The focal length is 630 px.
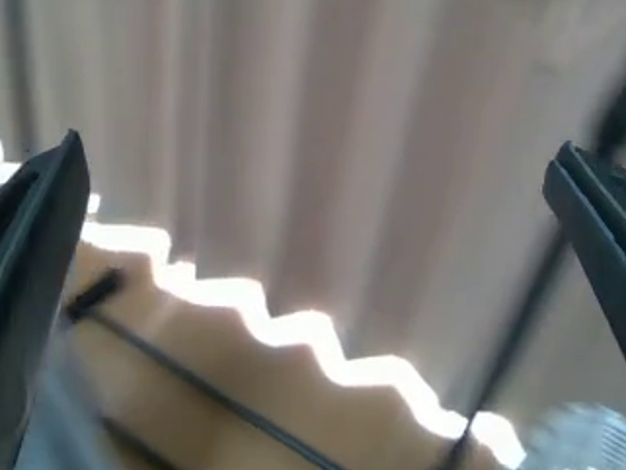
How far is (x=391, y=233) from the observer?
1053 millimetres

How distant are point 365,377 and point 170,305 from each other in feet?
1.249

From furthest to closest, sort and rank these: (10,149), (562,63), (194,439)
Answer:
(10,149) > (194,439) > (562,63)

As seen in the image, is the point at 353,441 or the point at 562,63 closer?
the point at 562,63

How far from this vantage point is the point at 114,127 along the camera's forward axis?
1151mm

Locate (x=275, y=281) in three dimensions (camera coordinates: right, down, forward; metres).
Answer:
(-0.069, 0.087, 1.218)

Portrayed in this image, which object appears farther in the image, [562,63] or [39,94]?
[39,94]

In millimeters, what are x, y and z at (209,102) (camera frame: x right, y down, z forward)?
(-166, -215, 1018)

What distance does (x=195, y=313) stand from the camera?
3.921ft

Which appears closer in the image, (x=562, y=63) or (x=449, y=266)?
(x=562, y=63)

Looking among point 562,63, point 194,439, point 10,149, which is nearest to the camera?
point 562,63

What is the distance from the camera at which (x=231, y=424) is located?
1.051m

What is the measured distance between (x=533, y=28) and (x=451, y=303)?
1.608 ft

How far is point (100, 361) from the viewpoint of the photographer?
3.615 ft

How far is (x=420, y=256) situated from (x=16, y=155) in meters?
0.911

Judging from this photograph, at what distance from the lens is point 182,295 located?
1.225 metres

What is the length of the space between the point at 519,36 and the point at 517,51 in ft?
0.067

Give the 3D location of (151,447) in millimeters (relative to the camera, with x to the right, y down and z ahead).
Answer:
(-252, 331, 1006)

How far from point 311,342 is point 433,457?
0.925 feet

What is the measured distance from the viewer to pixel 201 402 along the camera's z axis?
1.072m

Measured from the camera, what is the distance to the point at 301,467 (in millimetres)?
1019

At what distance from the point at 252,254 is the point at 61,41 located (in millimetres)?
521

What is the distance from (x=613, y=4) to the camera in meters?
0.724
